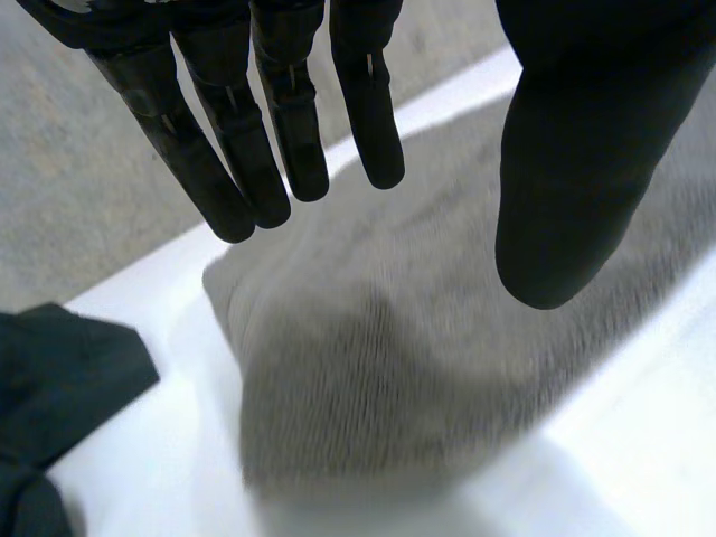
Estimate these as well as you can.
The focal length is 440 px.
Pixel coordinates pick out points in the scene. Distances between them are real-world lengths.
Question: Checking: how far is the spot at <111, 201> from the spot at <115, 349>?
Answer: 313 mm

Question: What distance is there between the spot at <11, 373> and the spot at <253, 455>?
Answer: 183 mm

Question: How far into the scene is the spot at <137, 251>, counting from the camera?
Answer: 570 mm

